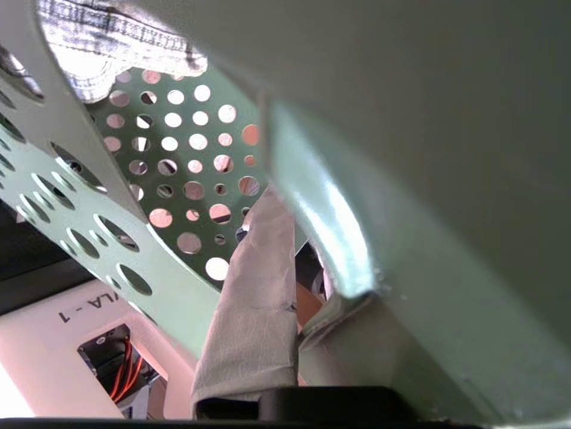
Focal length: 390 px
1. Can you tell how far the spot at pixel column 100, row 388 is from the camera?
0.339 meters
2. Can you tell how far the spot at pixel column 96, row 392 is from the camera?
0.335 meters
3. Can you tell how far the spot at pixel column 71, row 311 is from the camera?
0.378 meters
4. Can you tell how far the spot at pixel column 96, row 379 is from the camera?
0.353 meters
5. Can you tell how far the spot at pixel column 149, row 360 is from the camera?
0.381 meters
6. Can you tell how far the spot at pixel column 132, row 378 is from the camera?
0.376 meters
